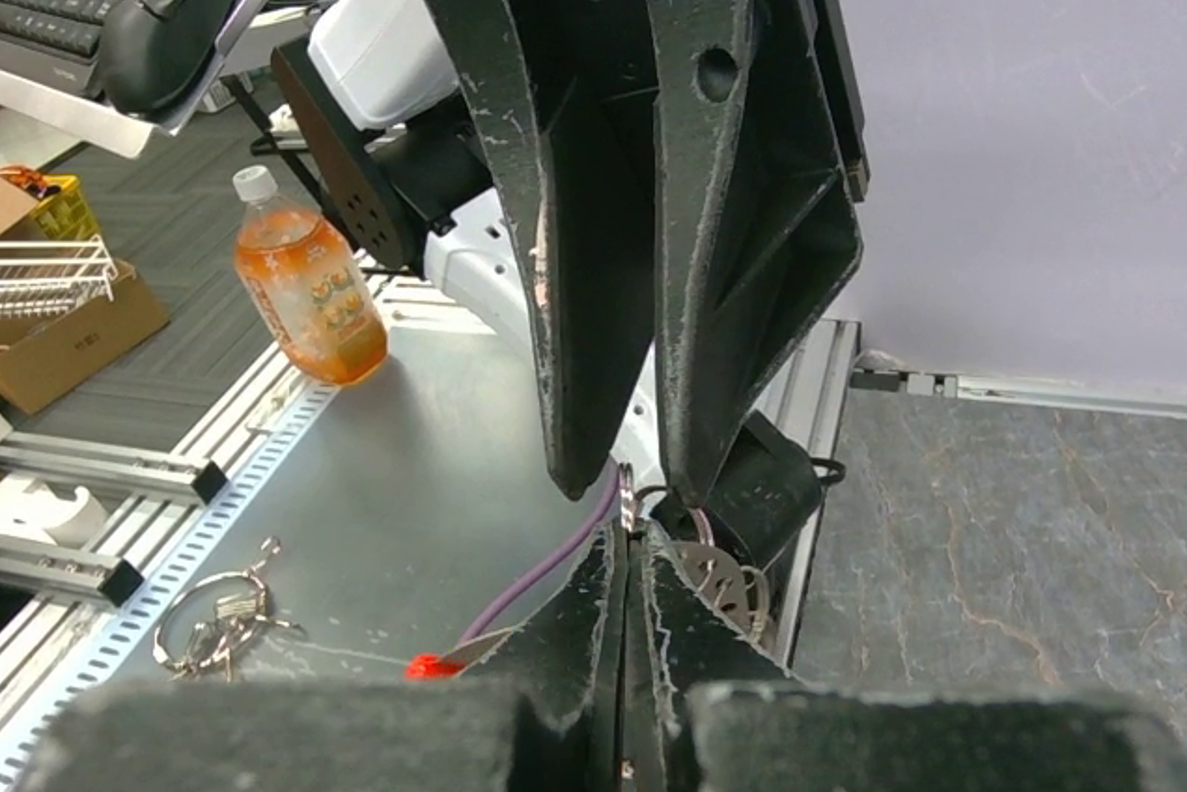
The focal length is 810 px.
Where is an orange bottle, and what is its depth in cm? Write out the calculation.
Pixel: (305, 275)
Edges: (240, 170), (362, 380)
Span in the image = sqrt((362 - 240)**2 + (380 - 170)**2) = 243 px
Physical span ~ 20.4 cm
Depth = focal length * physical span / span in the image = 810 * 20.4 / 243 = 68.0 cm
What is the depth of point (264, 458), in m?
0.710
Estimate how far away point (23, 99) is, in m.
0.500
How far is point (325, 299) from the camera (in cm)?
69.8
